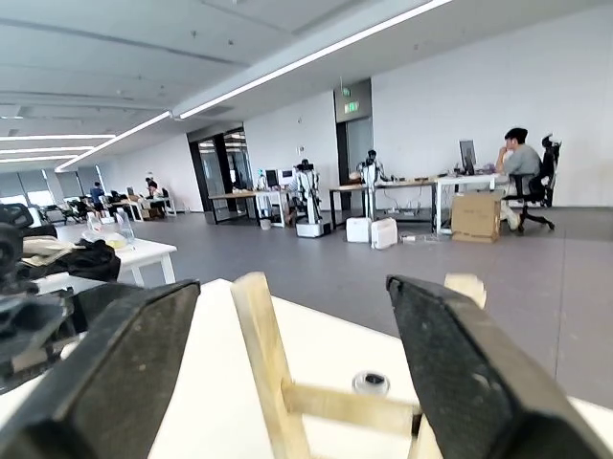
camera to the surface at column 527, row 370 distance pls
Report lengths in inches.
Close to 2.1 inches.
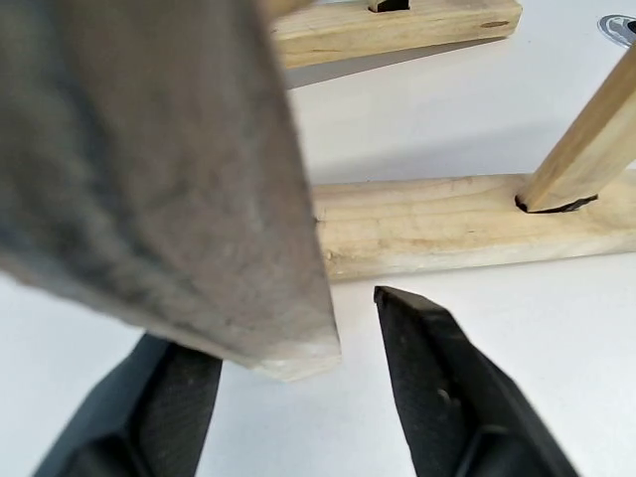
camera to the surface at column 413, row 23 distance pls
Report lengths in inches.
Close to 8.3 inches.
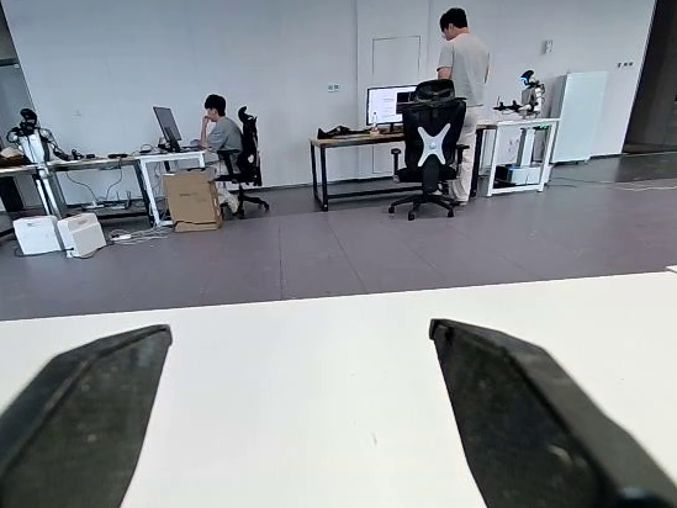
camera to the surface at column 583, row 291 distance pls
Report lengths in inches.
Close to 15.9 inches.
